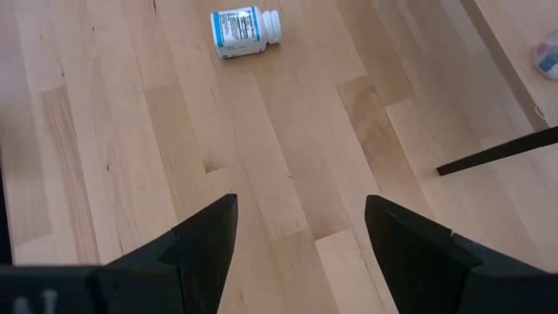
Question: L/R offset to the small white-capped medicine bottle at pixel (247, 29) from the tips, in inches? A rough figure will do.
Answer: left by 2 in

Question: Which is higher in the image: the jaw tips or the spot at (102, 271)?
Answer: the jaw tips

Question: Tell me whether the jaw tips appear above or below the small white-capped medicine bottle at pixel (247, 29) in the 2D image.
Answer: below

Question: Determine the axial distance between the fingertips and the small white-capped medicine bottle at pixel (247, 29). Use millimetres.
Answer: about 277 mm

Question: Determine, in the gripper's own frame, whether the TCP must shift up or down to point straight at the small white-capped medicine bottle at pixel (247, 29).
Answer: up

